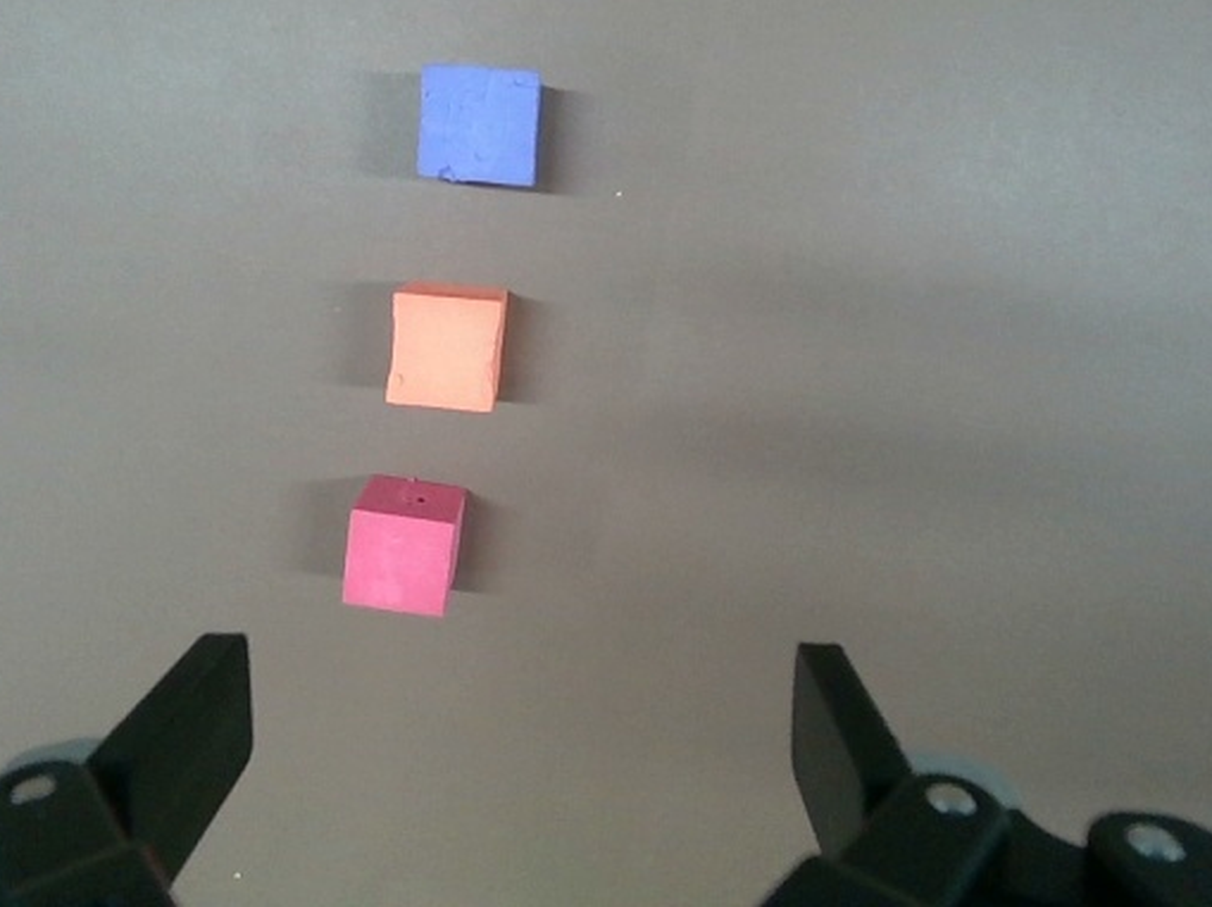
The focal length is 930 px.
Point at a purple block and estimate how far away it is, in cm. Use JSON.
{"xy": [475, 108], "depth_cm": 48.2}
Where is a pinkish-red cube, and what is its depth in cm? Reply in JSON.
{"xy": [408, 520], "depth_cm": 52.6}
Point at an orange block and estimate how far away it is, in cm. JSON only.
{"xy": [448, 324], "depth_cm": 50.3}
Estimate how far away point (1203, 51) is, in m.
0.540
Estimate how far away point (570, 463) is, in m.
0.581
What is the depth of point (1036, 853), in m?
0.102
